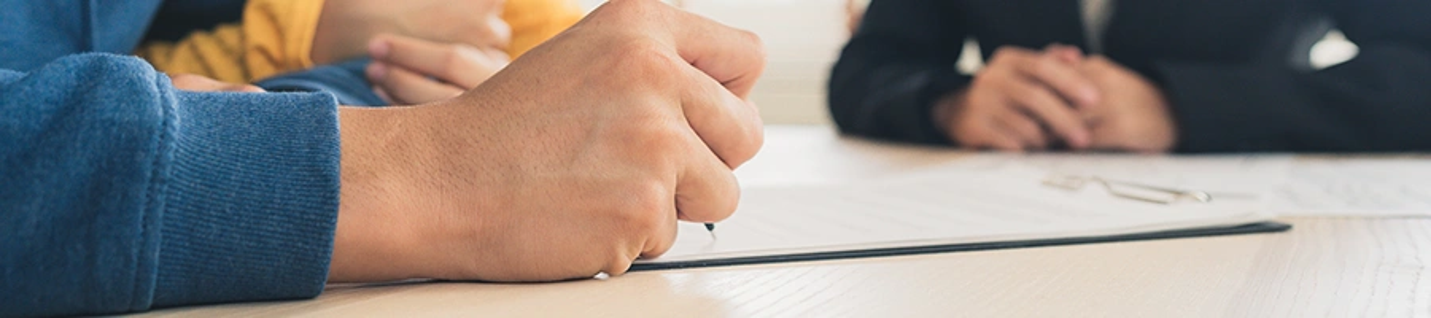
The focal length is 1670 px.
Tell me the distance from the camera to the document at [934, 213]. I need it in inches.
26.0 inches.

